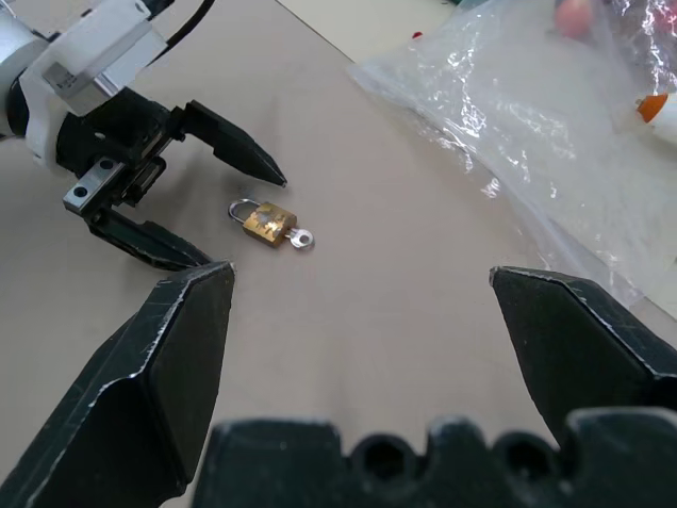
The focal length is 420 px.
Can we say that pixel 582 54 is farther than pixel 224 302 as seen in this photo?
Yes

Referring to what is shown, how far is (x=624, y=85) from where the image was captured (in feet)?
1.050

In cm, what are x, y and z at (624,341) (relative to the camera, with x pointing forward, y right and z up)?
(6.3, 4.3, -1.3)

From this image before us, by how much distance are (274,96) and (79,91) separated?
0.185 meters

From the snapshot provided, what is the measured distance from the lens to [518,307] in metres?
0.092

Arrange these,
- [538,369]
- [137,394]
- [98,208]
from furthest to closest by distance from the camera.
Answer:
[98,208]
[538,369]
[137,394]

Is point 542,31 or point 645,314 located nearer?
point 645,314

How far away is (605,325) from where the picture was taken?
2.59 inches

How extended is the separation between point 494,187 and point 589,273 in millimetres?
76

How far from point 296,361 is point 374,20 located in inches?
14.30

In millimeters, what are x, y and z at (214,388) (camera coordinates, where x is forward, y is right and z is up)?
(86, -25, -28)

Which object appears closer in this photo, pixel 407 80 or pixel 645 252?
pixel 645 252

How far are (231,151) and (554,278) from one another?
0.225m

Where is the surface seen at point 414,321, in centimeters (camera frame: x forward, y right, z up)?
(21.8, 3.9, -3.5)

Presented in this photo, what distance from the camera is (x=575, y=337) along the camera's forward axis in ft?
0.236

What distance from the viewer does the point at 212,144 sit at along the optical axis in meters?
0.265

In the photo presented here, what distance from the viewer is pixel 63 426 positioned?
0.053 m

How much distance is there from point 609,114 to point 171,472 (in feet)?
1.161

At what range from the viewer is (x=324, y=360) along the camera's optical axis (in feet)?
0.675

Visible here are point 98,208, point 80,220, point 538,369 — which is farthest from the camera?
point 80,220

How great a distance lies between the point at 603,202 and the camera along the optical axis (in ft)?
0.852

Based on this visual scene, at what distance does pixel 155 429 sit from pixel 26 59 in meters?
0.219

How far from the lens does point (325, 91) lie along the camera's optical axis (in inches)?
13.53
